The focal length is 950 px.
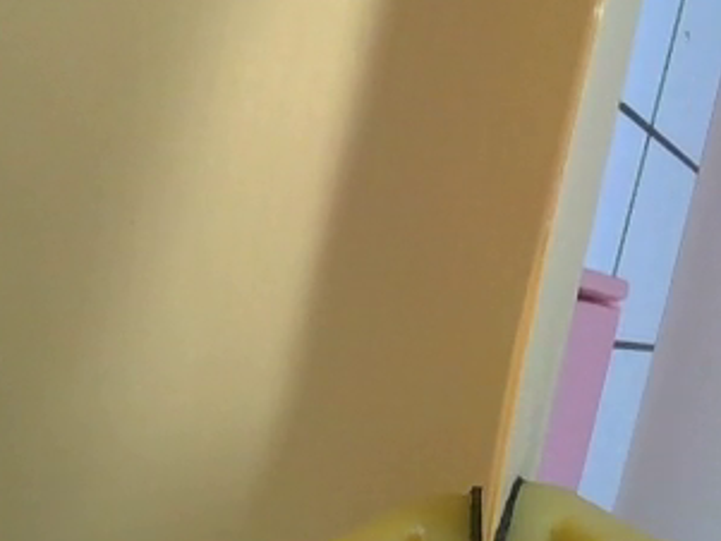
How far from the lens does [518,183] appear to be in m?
0.114

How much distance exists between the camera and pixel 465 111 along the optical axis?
11.7 cm

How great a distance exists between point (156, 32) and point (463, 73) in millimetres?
43

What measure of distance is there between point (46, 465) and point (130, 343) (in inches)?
0.91

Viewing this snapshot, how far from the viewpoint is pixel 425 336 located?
119mm

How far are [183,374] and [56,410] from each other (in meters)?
0.022

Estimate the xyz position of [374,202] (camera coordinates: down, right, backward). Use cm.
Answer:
(-0.9, 0.2, -12.1)

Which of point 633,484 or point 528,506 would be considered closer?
point 528,506

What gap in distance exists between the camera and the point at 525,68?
0.372ft

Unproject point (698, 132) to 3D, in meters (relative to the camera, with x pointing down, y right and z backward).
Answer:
(-0.073, 0.180, -0.485)

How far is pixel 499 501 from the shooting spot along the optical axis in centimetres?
8.4

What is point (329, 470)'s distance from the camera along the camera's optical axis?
125 mm

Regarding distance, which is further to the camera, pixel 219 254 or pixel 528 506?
pixel 219 254

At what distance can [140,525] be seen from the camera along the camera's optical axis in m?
0.136

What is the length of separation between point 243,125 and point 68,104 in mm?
26

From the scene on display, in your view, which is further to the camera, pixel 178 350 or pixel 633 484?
pixel 633 484

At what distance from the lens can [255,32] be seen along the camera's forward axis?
0.125 metres

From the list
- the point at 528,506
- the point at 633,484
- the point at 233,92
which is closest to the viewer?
the point at 528,506

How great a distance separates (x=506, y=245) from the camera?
0.376 feet

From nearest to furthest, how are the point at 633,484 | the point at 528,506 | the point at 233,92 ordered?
the point at 528,506
the point at 233,92
the point at 633,484

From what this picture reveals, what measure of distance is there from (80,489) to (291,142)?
5.8 cm

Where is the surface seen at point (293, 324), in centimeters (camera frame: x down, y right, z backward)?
(0.7, -0.8, -12.5)

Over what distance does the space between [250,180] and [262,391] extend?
28 millimetres
